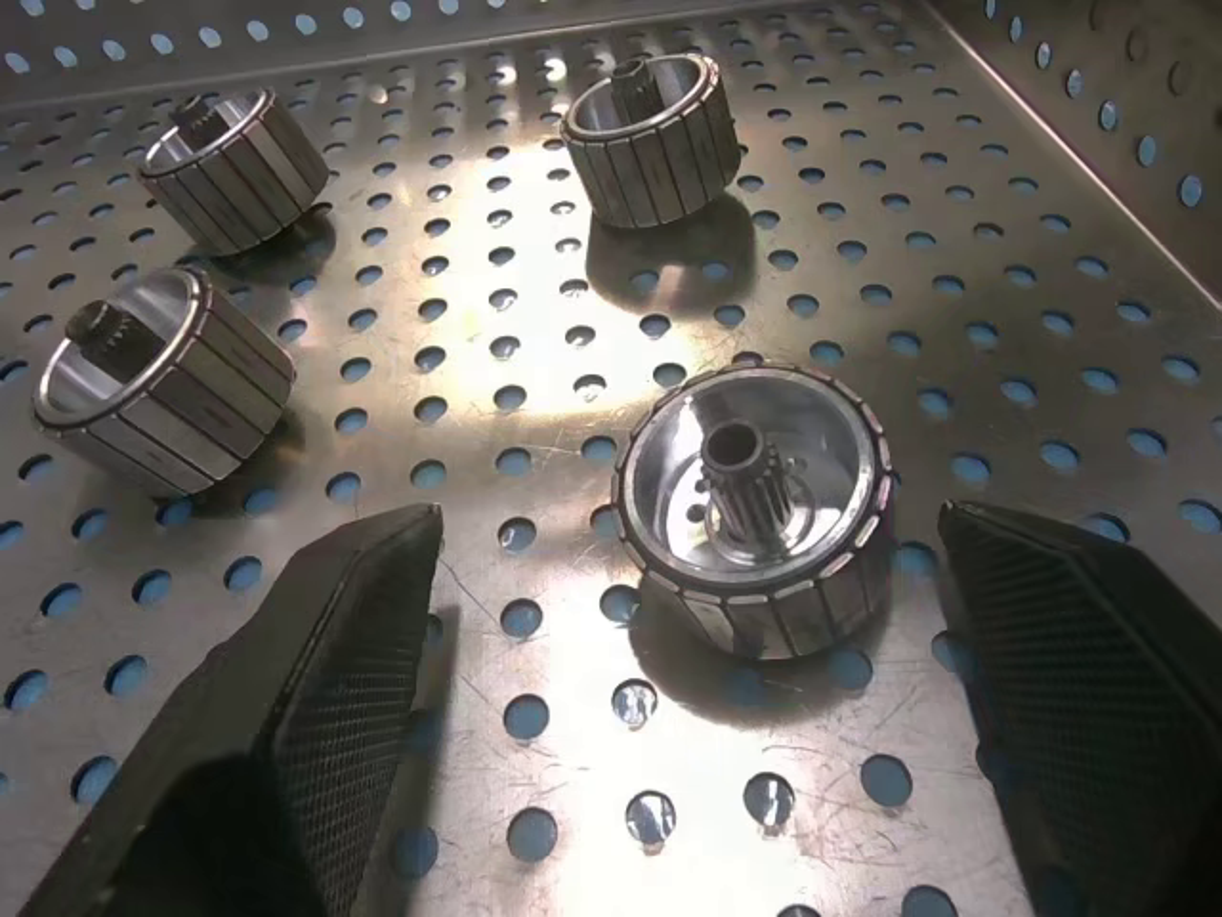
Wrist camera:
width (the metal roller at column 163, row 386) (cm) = 3.5
